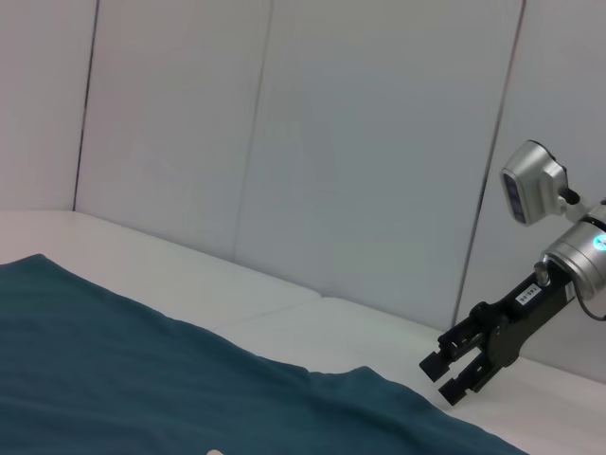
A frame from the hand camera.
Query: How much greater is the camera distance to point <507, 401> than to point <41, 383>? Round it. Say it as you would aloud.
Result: fourteen centimetres
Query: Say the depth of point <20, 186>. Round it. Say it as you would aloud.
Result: one hundred six centimetres
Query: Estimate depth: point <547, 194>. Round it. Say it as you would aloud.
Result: fifty-five centimetres
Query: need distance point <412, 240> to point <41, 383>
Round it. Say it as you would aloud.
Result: fifty-three centimetres
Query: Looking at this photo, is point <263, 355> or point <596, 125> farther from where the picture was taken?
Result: point <596, 125>
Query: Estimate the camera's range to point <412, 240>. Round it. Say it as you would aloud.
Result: eighty-three centimetres
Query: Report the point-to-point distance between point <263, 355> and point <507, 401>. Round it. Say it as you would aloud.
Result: twenty-five centimetres
